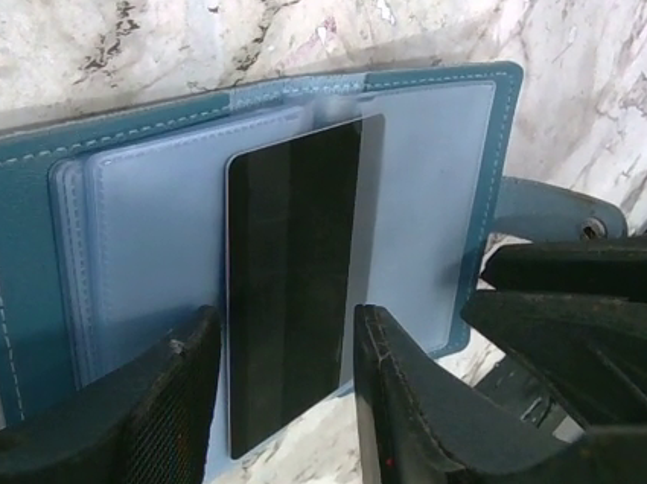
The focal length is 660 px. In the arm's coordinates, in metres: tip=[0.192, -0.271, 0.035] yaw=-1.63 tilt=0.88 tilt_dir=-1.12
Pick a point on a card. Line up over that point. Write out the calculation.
Card: pixel (296, 273)
Spot straight below the gripper: (248, 297)
Error right in the picture ≈ 0.015 m
Error up in the picture ≈ 0.000 m
Picture right, in the arm's axes = (cos(yaw), sin(yaw)) = (cos(-1.63), sin(-1.63)) = (-0.059, -0.998)
Picture up, in the arm's axes = (-sin(yaw), cos(yaw)) = (0.998, -0.059)
Move = error right × picture right + error up × picture up = 0.015 × (-0.059, -0.998) + 0.000 × (0.998, -0.059) = (-0.001, -0.015) m
Goal = tip + move = (0.192, -0.271) + (-0.001, -0.015) = (0.191, -0.286) m
Distance to move = √((-0.001)² + (-0.015)²) = 0.015 m
Lined up already (within 0.02 m)? 0.015 < 0.02, so yes
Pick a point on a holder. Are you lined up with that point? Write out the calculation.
Holder: pixel (25, 242)
Spot straight below the gripper: (248, 297)
Error right in the picture ≈ -0.047 m
Error up in the picture ≈ 0.031 m
Picture right, in the arm's axes = (cos(yaw), sin(yaw)) = (cos(-1.63), sin(-1.63)) = (-0.059, -0.998)
Picture up, in the arm's axes = (-sin(yaw), cos(yaw)) = (0.998, -0.059)
Move = error right × picture right + error up × picture up = -0.047 × (-0.059, -0.998) + 0.031 × (0.998, -0.059) = (0.034, 0.045) m
Goal = tip + move = (0.192, -0.271) + (0.034, 0.045) = (0.226, -0.226) m
Distance to move = √(0.034² + 0.045²) = 0.056 m
Lined up (within 0.02 m)? 0.056 ≥ 0.02, so no
